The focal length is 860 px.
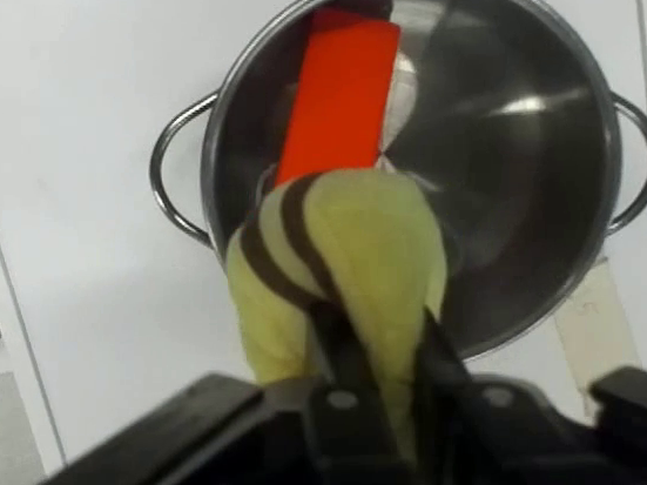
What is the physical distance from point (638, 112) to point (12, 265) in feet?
0.74

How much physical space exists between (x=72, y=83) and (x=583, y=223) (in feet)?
0.59

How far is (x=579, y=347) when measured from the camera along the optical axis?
33.8cm

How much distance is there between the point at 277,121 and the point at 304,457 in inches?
7.50

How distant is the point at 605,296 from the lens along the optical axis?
1.092 ft

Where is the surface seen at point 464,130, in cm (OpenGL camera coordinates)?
(4.7, 3.8, -30.1)

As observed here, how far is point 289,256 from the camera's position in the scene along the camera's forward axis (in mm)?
172

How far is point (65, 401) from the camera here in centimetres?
33.8

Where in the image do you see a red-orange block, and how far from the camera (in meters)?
[343,93], 0.273 meters

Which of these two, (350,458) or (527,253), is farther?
(527,253)

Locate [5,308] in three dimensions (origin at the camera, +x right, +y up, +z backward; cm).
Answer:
(-12.4, -2.6, -32.5)

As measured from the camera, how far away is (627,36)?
0.31 meters

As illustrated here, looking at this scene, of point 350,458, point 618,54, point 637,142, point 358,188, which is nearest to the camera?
point 350,458

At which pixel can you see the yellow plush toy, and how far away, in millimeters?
[377, 228], 173 millimeters

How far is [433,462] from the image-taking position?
0.14m

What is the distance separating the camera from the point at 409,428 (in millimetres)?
150

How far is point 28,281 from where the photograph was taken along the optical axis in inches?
12.79

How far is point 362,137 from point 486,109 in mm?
50

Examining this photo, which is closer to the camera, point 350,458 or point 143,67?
point 350,458
